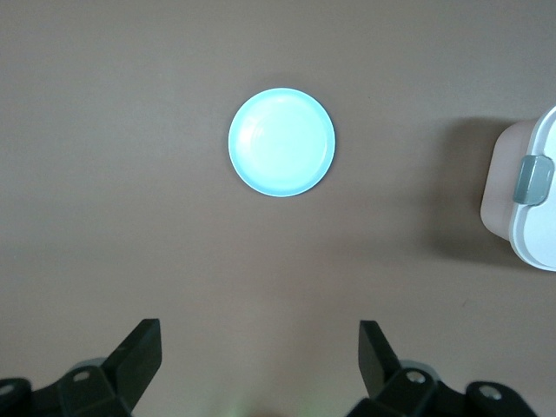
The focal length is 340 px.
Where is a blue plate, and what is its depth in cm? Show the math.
Position in the image: (282, 142)
Edges: (257, 190), (305, 94)
Apparent size = √((305 - 257)² + (190 - 94)²) = 107 px
Actual size ≈ 18.5 cm
Distance = focal length · actual size / apparent size = 340 · 18.5 / 107 = 58.8 cm
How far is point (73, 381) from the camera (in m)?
0.102
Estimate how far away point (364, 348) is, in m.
0.141
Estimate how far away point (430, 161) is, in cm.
59.4
